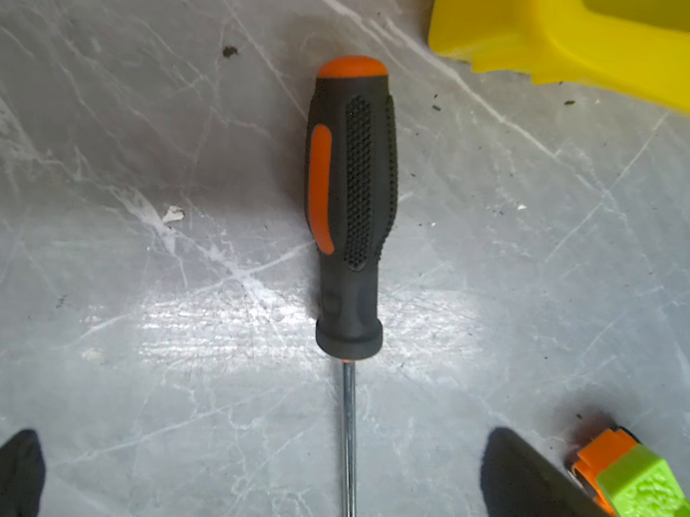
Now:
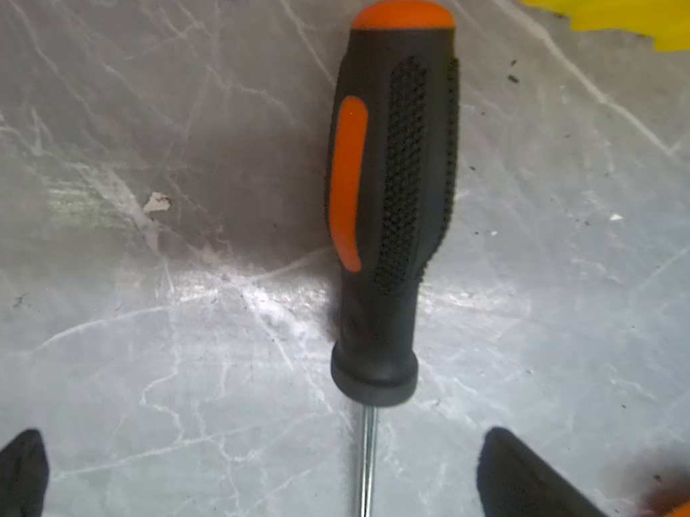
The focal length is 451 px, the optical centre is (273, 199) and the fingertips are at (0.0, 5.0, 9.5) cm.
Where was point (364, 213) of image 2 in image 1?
[333, 208]
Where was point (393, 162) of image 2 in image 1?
[352, 169]
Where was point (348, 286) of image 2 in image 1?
[325, 270]
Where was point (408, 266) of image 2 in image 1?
[368, 245]
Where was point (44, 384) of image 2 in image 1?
[80, 372]
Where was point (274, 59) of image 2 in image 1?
[261, 101]
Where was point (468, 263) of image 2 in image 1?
[416, 249]
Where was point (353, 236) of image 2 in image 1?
[326, 226]
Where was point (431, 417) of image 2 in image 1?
[398, 378]
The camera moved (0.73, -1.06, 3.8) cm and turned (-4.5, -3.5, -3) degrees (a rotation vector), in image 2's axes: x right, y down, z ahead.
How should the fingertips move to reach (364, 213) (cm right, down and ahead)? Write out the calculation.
Same point in image 1: (333, 208)
Lens distortion: small
Without the rotation = (333, 208) rotated by (4.5, 3.5, 3) degrees = (362, 176)
Shift in y = 176 - 213 = -37 px
Pixels from centre = 176 - 199 = -23 px
Depth = (focal length * move down - pixels from centre * move ahead) / shift = (451 * (-1.06) - (-23) * 3.8) / (-37) = (-478.06 - (-87.4)) / (-37) = -390.66 / (-37) = 10.6 cm
Right of the camera = (x - centre x) * depth / focal length = (364 - 273) * 10.6 / 451 = 2.1 cm
Down from the camera = (y - centre y) * depth / focal length = (213 - 199) * 10.6 / 451 = 0.3 cm
From the fingertips = (right, down, depth) - fingertips = (2.1, 0.3, 10.6) - (0.0, 5.0, 9.5) = (2.1, -4.7, 1.1) cm
Is that point where the fingertips would close? no
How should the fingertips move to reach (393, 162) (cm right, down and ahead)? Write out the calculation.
Same point in image 1: (352, 169)
Lens distortion: small
Without the rotation = (352, 169) rotated by (4.5, 3.5, 3) degrees = (384, 138)
Shift in y = 138 - 162 = -24 px
Pixels from centre = 138 - 199 = -61 px
Depth = (focal length * move down - pixels from centre * move ahead) / shift = (451 * (-1.06) - (-61) * 3.8) / (-24) = (-478.06 - (-231.8)) / (-24) = -246.26 / (-24) = 10.3 cm
Right of the camera = (x - centre x) * depth / focal length = (393 - 273) * 10.3 / 451 = 2.7 cm
Down from the camera = (y - centre y) * depth / focal length = (162 - 199) * 10.3 / 451 = -0.8 cm
From the fingertips = (right, down, depth) - fingertips = (2.7, -0.8, 10.3) - (0.0, 5.0, 9.5) = (2.7, -5.8, 0.8) cm
Is that point where the fingertips would close? no
